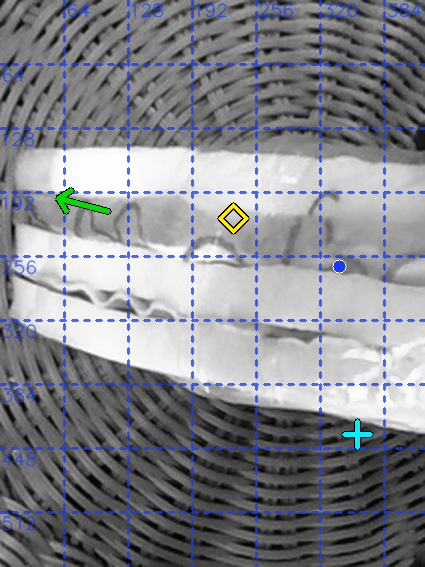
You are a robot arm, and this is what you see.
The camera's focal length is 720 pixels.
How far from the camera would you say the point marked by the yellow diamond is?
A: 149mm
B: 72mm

A

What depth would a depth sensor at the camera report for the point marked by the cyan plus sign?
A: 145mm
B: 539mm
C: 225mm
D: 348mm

C

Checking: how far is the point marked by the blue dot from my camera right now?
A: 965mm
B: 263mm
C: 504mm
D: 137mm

D

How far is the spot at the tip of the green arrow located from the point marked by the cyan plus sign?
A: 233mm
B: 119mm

B

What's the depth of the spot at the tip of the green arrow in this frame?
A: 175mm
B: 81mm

A

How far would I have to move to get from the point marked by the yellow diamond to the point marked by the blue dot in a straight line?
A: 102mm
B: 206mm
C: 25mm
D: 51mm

C

